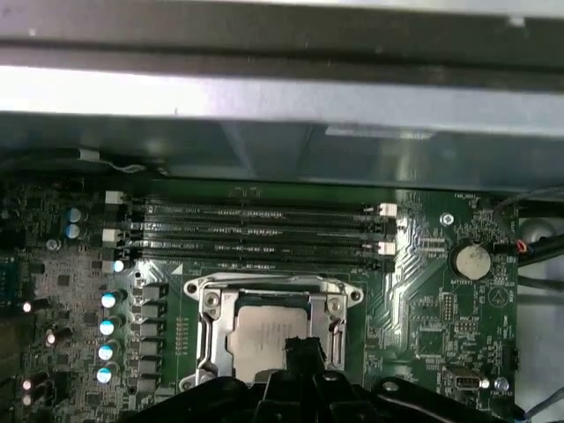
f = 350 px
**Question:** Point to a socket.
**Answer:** (204,304)

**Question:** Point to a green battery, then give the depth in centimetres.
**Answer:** I don't see a green battery.

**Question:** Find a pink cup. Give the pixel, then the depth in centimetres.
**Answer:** I don't see any pink cup in this image.

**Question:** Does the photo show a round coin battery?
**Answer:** yes

